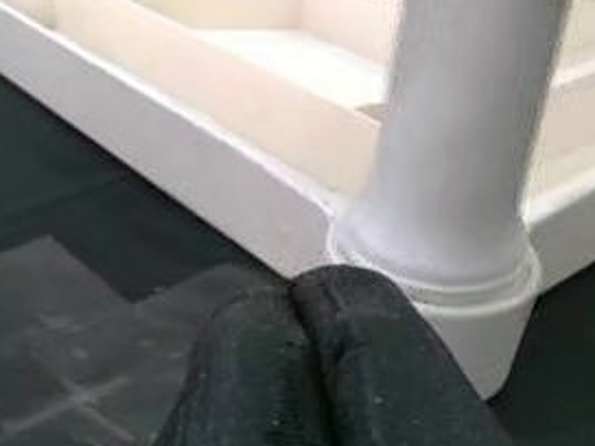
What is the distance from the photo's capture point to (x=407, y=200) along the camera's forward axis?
0.18m

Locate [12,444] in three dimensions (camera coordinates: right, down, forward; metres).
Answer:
(-0.063, 0.049, 0.191)

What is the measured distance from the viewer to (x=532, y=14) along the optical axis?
165 millimetres

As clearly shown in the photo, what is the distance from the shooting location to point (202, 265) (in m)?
0.26

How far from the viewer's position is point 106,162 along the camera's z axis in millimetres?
304

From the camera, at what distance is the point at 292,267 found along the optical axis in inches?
9.59

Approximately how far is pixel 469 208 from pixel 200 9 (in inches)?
10.04

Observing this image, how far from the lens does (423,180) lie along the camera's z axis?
18.4cm

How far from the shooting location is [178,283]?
0.25 m

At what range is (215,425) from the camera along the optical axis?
0.228 ft

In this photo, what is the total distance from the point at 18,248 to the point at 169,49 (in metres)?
0.10

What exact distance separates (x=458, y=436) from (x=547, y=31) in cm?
11.9

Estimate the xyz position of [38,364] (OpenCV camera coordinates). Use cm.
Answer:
(-6.4, 3.5, 21.5)

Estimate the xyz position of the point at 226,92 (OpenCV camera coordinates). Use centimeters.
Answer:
(-2.4, -4.4, 29.8)

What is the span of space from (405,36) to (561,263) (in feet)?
0.33

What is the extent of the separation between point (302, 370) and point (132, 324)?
161 millimetres

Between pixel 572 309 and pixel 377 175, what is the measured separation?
0.298ft

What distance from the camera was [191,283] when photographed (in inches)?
9.80
